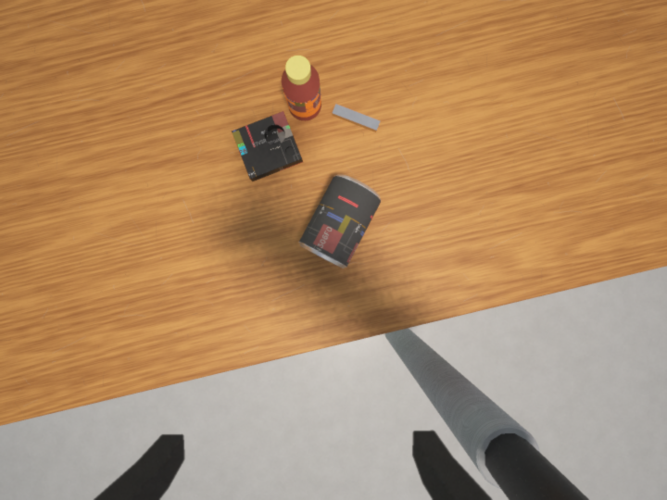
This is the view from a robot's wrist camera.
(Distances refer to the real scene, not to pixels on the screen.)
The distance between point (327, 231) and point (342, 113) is 192 millimetres.
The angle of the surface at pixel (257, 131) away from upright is 90°.
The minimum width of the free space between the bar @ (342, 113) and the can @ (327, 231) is 91 millimetres.
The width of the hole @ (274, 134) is 30 millimetres.
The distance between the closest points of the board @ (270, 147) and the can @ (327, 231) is 56 millimetres.
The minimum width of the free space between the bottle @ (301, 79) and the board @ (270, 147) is 9 millimetres.
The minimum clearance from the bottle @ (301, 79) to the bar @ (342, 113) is 19 millimetres.
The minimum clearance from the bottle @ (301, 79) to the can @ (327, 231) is 100 millimetres.
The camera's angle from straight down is 2°.
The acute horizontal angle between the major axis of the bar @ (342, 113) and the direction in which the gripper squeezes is 22°.
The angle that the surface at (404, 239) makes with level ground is 0°.
